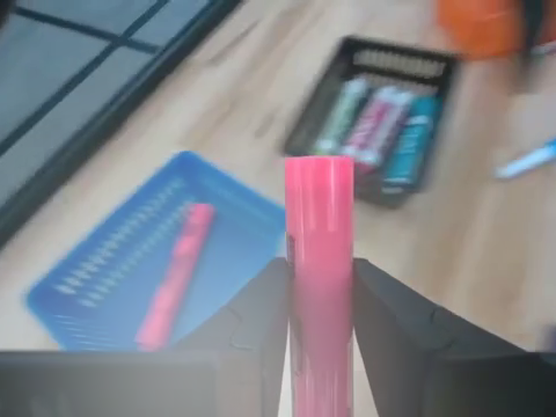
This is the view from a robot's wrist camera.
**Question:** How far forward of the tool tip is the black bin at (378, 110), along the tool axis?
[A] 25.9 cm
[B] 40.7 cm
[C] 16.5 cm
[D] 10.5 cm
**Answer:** A

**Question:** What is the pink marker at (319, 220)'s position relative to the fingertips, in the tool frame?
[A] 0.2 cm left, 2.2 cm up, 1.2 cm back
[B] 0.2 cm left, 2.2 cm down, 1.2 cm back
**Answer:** A

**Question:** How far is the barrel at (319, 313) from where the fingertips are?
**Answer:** 1.8 cm

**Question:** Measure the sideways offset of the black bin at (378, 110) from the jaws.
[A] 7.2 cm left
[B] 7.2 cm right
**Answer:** B

